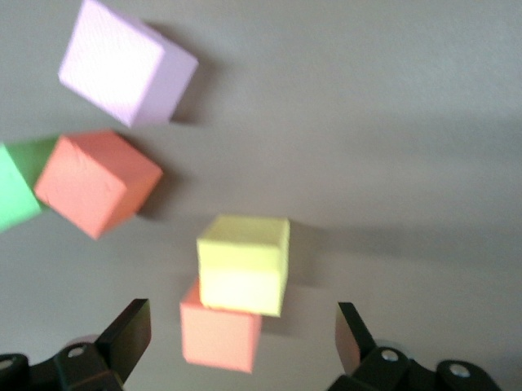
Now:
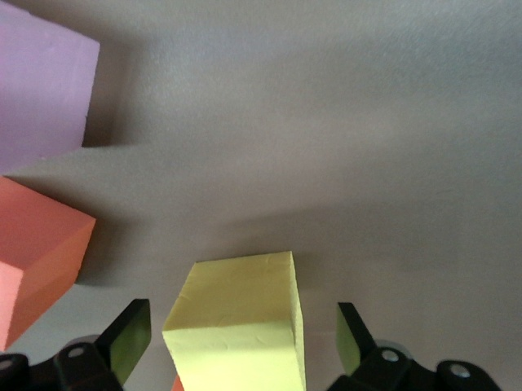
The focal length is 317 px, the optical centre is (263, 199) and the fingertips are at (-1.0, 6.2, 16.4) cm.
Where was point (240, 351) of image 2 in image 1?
[245, 267]
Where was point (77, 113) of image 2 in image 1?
[171, 100]
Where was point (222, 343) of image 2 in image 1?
[234, 257]
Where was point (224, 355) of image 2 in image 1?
[234, 267]
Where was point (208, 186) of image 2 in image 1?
[243, 164]
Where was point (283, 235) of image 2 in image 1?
[286, 206]
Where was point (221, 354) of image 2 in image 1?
[232, 266]
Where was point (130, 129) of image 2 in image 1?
[202, 118]
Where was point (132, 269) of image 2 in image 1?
[177, 212]
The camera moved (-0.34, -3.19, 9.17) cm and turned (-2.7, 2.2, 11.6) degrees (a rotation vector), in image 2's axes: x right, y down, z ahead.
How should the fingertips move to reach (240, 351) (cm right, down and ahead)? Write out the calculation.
Same point in image 1: (245, 267)
Lens distortion: small
Without the rotation = (245, 267) rotated by (2.7, -2.2, -11.6) degrees = (246, 255)
Disparity in y = 255 - 351 = -96 px
Pixels from centre = 255 - 199 = 56 px
Depth = (focal length * move down - pixels from centre * move ahead) / disparity = (317 * (-3.19) - 56 * 9.17) / (-96) = (-1011.23 - 513.52) / (-96) = -1524.75 / (-96) = 15.9 cm
Right of the camera = (x - centre x) * depth / focal length = (240 - 263) * 15.9 / 317 = -1.2 cm
Down from the camera = (y - centre y) * depth / focal length = (351 - 199) * 15.9 / 317 = 7.6 cm
Offset = (right, down, depth) - fingertips = (-1.2, 7.6, 15.9) - (-1.0, 6.2, 16.4) = (-0.2, 1.4, -0.5) cm
Between the fingers? maybe
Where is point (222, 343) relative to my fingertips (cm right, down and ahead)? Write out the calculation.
Same point in image 1: (234, 257)
Lens distortion: small
Without the rotation = (234, 257) rotated by (2.7, -2.2, -11.6) degrees = (233, 248)
Disparity in y = 248 - 343 = -95 px
Pixels from centre = 248 - 199 = 49 px
Depth = (focal length * move down - pixels from centre * move ahead) / disparity = (317 * (-3.19) - 49 * 9.17) / (-95) = (-1011.23 - 449.33) / (-95) = -1460.56 / (-95) = 15.4 cm
Right of the camera = (x - centre x) * depth / focal length = (222 - 263) * 15.4 / 317 = -2.0 cm
Down from the camera = (y - centre y) * depth / focal length = (343 - 199) * 15.4 / 317 = 7.0 cm
Offset = (right, down, depth) - fingertips = (-2.0, 7.0, 15.4) - (-1.0, 6.2, 16.4) = (-1.0, 0.8, -1.0) cm
Between the fingers? yes
